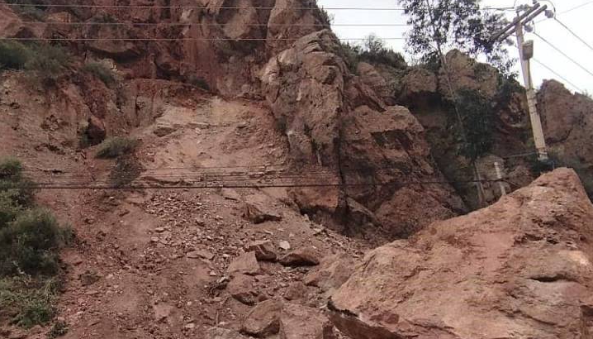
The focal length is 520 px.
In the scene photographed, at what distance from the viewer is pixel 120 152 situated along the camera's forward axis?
17168mm

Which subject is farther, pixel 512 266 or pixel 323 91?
pixel 323 91

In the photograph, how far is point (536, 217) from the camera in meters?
5.16

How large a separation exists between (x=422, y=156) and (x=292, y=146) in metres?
5.29

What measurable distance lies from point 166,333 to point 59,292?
9.50 feet

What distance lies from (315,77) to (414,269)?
539 inches

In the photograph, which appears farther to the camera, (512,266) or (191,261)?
(191,261)

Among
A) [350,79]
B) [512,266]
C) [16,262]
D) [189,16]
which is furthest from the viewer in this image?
[189,16]

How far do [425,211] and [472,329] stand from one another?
14016mm

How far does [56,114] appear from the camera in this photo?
1849cm

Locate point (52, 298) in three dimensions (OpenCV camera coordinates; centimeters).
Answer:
(-533, 280, 1076)

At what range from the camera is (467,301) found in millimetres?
4591

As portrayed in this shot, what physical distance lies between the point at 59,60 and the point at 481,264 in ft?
63.6

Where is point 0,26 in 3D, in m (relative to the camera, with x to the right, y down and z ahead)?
(-12.32, -5.96, 20.53)

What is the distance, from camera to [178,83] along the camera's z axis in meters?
21.6

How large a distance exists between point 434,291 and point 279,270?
26.3 ft

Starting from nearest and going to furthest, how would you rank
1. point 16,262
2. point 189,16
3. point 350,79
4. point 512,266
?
point 512,266 → point 16,262 → point 350,79 → point 189,16

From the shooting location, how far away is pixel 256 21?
71.7 ft

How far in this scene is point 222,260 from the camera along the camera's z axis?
1276cm

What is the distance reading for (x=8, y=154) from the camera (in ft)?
52.2

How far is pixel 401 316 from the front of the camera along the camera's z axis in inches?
188

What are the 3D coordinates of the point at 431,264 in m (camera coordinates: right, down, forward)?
(1.31, 0.94, 5.19)

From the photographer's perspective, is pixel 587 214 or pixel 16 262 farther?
pixel 16 262
